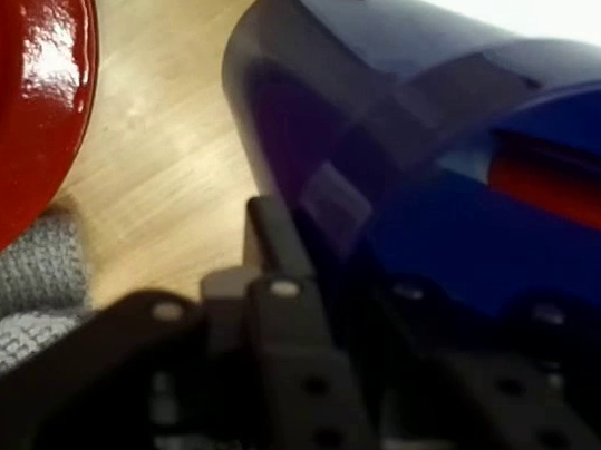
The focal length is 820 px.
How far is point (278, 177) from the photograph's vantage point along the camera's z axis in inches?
7.48

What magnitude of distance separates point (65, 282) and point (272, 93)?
202 millimetres

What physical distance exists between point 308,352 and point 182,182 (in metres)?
0.298

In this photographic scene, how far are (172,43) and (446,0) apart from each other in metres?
0.127

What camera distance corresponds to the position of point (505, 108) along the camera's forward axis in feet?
0.464

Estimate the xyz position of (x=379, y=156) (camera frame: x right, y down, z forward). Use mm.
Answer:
(14, -12, 151)

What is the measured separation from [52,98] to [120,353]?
9.97 inches

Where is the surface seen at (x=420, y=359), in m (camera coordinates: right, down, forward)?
(0.015, 0.017, 0.112)

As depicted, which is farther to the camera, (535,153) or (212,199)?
(212,199)

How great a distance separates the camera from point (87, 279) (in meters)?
0.378

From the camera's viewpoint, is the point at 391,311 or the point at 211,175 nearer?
the point at 391,311

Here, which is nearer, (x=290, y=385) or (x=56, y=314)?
(x=290, y=385)

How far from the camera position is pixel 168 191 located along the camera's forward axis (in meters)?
0.398

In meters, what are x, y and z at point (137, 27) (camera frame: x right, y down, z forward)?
(-0.072, -0.089, 0.355)

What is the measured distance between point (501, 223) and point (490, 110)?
0.079 meters

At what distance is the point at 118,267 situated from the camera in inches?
16.23

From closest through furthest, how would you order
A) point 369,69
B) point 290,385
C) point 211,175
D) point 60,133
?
point 290,385 → point 369,69 → point 60,133 → point 211,175

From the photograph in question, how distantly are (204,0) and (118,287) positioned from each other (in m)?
0.155

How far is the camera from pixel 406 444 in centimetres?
10.4

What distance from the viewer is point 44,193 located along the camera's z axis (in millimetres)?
353

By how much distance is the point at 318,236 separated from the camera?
6.17 inches

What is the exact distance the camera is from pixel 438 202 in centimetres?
21.6

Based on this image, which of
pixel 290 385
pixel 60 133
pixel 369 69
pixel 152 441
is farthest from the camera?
pixel 60 133
